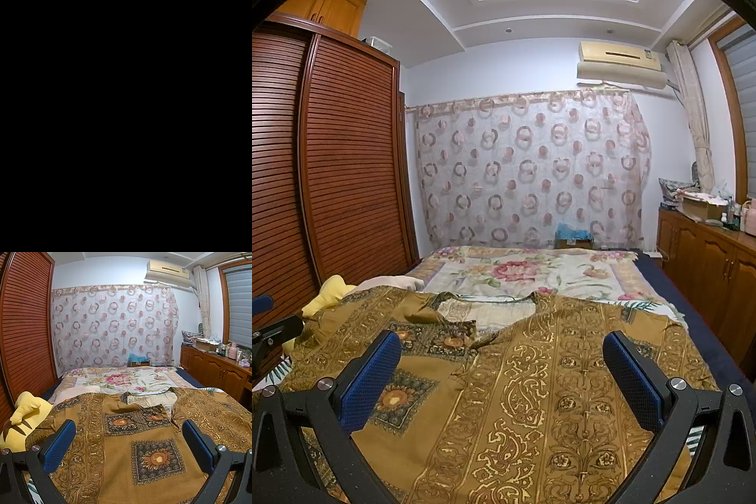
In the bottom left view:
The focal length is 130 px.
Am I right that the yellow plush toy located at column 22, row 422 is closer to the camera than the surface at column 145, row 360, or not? yes
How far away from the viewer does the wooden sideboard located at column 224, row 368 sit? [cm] roughly 125.2 cm
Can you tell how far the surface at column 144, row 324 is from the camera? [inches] roughly 79.9 in
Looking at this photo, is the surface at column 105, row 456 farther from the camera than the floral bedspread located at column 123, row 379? no
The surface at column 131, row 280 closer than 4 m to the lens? yes
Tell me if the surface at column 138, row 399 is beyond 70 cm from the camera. no
